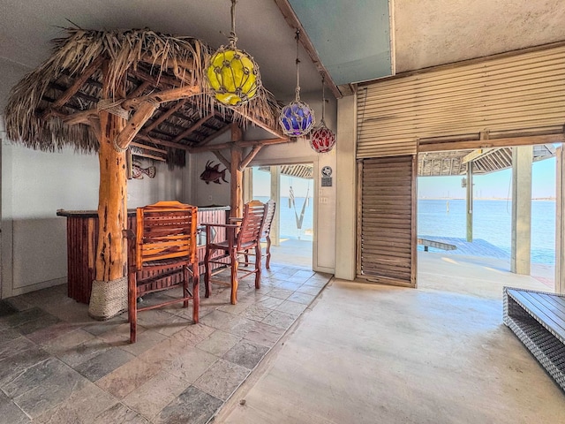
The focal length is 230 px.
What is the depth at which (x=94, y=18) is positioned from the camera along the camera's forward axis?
7.92 ft

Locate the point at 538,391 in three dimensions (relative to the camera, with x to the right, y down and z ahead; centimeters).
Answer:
(167, 118, 151)

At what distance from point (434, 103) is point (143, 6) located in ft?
12.0

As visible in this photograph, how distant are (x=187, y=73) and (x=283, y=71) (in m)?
1.79

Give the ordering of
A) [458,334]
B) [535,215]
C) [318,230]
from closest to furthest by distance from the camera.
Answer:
1. [458,334]
2. [318,230]
3. [535,215]

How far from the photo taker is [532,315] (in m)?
1.92

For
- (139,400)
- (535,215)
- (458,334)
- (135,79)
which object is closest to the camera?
(139,400)

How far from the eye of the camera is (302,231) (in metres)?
16.0

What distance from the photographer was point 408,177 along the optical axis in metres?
3.45

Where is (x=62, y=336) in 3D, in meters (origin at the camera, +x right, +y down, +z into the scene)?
(-2.00, 1.13, 2.09)

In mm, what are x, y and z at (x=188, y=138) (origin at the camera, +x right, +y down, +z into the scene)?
(-2138, -1676, 5242)

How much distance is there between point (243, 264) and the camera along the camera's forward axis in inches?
173

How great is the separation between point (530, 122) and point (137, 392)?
15.3ft

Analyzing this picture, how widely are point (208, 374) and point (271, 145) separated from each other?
3921mm

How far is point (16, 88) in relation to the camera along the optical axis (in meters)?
2.85

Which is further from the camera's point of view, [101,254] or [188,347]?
[101,254]

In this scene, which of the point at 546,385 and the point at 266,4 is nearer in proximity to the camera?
the point at 546,385

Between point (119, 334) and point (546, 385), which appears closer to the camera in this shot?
point (546, 385)

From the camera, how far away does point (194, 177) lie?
571 cm

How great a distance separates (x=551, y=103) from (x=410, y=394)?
3.53 meters

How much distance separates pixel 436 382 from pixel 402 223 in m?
2.27

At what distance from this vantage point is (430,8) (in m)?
2.10

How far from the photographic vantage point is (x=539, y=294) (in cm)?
226
